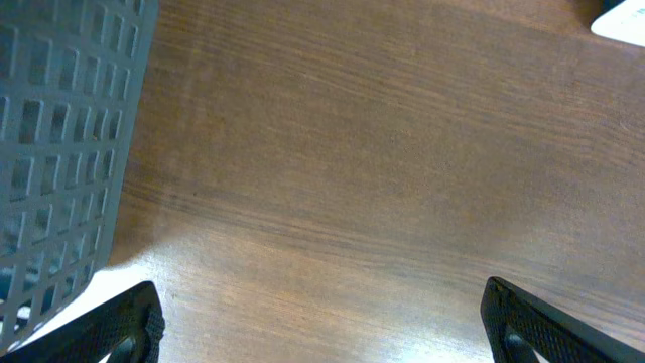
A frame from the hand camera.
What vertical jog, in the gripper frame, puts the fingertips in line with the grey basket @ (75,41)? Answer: 6.1 cm up
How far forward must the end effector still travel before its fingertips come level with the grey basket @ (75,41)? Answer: 16.9 cm
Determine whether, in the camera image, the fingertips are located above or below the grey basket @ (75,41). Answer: below
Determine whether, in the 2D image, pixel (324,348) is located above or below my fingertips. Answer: below
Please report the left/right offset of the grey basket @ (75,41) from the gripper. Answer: 17.0 cm to the left
